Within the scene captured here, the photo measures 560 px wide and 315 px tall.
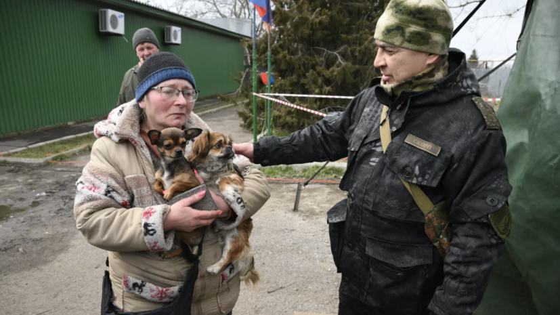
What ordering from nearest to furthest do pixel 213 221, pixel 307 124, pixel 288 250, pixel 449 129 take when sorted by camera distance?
pixel 449 129 < pixel 213 221 < pixel 288 250 < pixel 307 124

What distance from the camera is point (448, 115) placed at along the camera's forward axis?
1.88 meters

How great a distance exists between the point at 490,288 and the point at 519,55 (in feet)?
5.51

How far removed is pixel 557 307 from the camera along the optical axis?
2.43 metres

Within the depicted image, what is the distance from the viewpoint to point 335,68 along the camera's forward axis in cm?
1012

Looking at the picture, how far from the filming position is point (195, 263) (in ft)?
6.61

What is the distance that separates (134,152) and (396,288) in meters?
1.52

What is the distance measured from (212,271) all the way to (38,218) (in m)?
4.85

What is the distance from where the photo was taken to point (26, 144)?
987cm

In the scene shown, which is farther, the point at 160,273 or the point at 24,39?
the point at 24,39

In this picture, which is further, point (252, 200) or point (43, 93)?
point (43, 93)

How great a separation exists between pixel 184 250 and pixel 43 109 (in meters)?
11.9

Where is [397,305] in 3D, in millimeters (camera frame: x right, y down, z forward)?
(605, 766, 2041)

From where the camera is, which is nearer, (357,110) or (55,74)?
(357,110)

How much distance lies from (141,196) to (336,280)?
297 centimetres

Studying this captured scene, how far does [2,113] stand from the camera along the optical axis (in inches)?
411

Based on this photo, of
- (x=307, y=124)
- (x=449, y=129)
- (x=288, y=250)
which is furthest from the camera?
(x=307, y=124)

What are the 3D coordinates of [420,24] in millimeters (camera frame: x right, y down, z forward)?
(662, -627, 1868)

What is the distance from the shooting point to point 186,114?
86.9 inches

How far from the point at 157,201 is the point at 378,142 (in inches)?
47.3

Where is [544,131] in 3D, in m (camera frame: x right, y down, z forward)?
(1.63, -0.16, 2.43)

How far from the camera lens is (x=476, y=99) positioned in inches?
74.7

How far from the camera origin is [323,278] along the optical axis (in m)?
4.44
